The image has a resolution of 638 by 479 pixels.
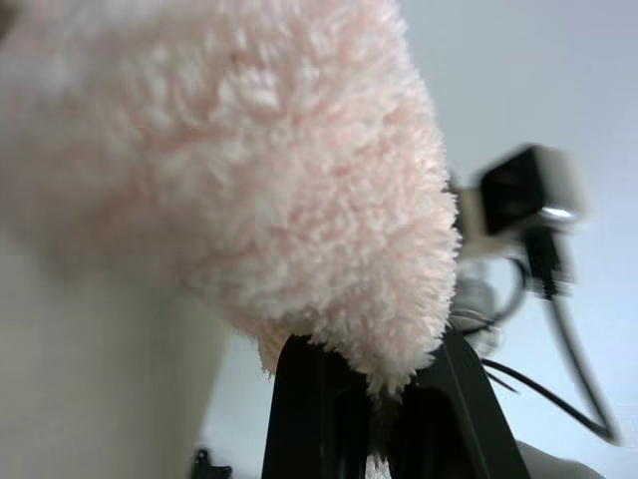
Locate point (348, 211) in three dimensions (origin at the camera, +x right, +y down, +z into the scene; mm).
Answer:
(4, -5, 60)

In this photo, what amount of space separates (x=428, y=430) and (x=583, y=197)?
19.1cm

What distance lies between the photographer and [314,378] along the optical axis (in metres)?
0.06

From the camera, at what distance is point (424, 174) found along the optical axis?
6.6 cm

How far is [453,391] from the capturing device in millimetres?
60

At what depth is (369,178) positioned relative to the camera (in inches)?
2.39

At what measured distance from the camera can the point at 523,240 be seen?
0.21 meters

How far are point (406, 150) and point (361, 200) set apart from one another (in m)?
0.01

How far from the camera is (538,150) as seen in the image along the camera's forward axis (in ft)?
0.66

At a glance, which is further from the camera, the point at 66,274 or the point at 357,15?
the point at 66,274

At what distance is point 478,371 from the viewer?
0.06 meters

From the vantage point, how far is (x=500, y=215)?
208 millimetres

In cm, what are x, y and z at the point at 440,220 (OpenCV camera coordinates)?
(2.1, -0.4, 6.7)

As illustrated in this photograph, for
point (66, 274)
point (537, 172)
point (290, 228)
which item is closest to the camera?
point (290, 228)

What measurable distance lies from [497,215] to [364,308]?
6.84 inches

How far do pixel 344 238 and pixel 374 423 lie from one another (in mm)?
33

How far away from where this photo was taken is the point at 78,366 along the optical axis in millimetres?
117

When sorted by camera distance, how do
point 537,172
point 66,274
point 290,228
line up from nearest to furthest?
point 290,228 → point 66,274 → point 537,172

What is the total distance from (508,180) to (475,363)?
16.9cm

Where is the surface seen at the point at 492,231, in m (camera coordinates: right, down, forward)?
(0.094, -0.006, 0.211)

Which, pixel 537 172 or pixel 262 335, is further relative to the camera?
pixel 537 172

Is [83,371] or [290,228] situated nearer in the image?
[290,228]

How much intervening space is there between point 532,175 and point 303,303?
0.586 ft
